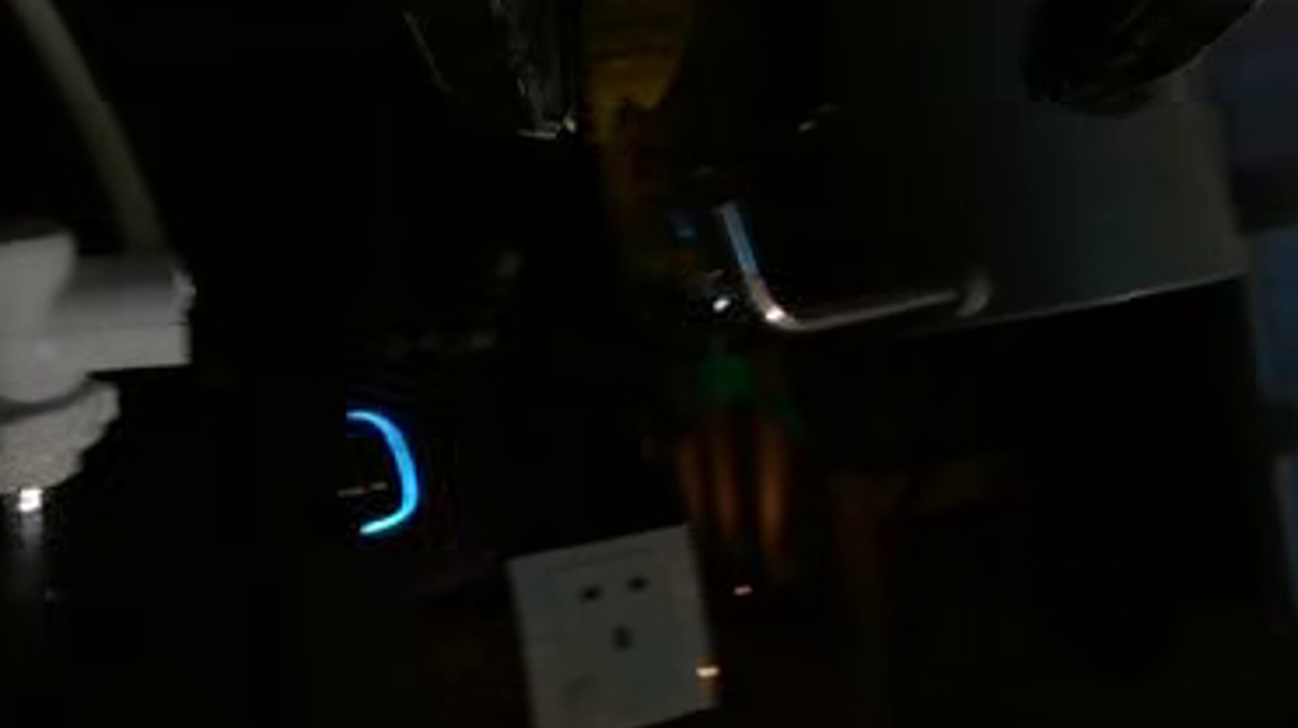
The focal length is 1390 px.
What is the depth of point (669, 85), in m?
0.566
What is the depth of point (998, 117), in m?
0.440
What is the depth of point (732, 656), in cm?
60.4
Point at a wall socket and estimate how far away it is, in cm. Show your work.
Position in the image: (617, 652)
Endpoints: (526, 654), (705, 621)
Size in pixels = √((705 − 526)² + (654 − 621)²) = 182 px
Actual size ≈ 7.9 cm
Depth = focal length × actual size / size in pixels = 1390 × 7.9 / 182 = 60.3 cm
